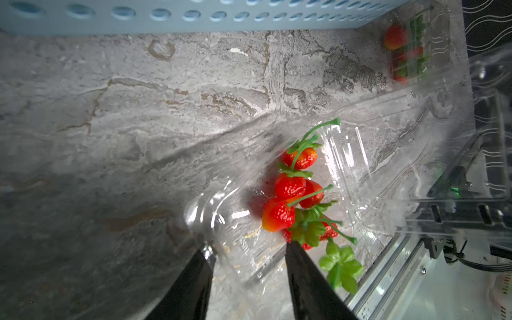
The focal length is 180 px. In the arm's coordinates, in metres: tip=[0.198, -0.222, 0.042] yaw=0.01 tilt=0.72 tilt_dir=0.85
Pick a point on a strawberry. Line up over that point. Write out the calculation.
Strawberry: at (313, 187)
Spot straight below the gripper: (228, 232)
Offset right in the image: about 0.058 m
Offset up in the image: about 0.028 m
Image right, in the arm's axes = (cos(yaw), sin(yaw)) = (cos(0.01), sin(0.01)) = (1.000, 0.010)
Image up, in the arm's axes = (-sin(yaw), cos(yaw)) = (-0.010, 1.000)
Move = offset right * image right + offset up * image up = 0.058 * (1.000, 0.010) + 0.028 * (-0.010, 1.000) = (0.058, 0.029) m
Target = tip + move = (0.198, -0.222) + (0.058, 0.029) = (0.256, -0.193) m
Length of the move = sqrt(0.058^2 + 0.029^2) = 0.065 m
Lined up before the move (within 0.02 m)? 0.065 >= 0.02, so no
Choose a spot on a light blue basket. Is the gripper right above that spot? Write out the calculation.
Light blue basket: at (128, 14)
Spot straight below the gripper: (228, 232)
Offset right in the image: about -0.058 m
Offset up in the image: about 0.112 m
Image right, in the arm's axes = (cos(yaw), sin(yaw)) = (cos(0.01), sin(0.01)) = (1.000, 0.010)
Image up, in the arm's axes = (-sin(yaw), cos(yaw)) = (-0.010, 1.000)
Move = offset right * image right + offset up * image up = -0.058 * (1.000, 0.010) + 0.112 * (-0.010, 1.000) = (-0.059, 0.111) m
Target = tip + move = (0.198, -0.222) + (-0.059, 0.111) = (0.139, -0.111) m
Length of the move = sqrt((-0.059)^2 + 0.111^2) = 0.126 m
Lined up (within 0.02 m)? 0.126 >= 0.02, so no
